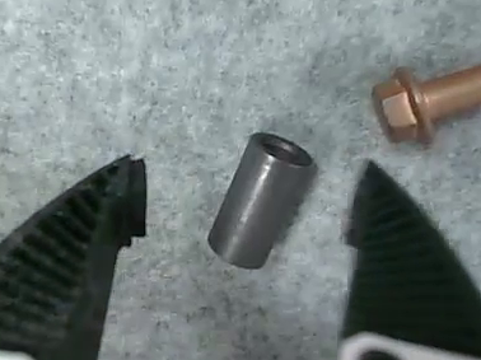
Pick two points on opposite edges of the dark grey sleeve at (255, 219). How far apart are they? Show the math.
True size ≈ 3.7 cm
Opposite edges: (236, 265), (289, 141)
Size in the image = √((289 − 236)² + (265 − 141)²) = 135 px
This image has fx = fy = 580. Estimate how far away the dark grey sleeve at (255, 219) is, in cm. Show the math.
Depth = focal length × true size ÷ size in the image = 580 × 3.7 ÷ 135 = 15.9 cm
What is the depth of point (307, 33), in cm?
15.0
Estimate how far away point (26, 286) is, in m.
0.094
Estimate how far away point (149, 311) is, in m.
0.184
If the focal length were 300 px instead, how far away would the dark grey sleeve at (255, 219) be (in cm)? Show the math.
Depth = focal length × true size ÷ size in the image = 300 × 3.7 ÷ 135 = 8.2 cm
